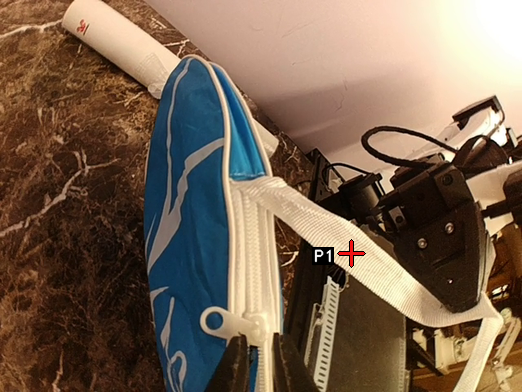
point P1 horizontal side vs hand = Right
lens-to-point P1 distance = 4 in
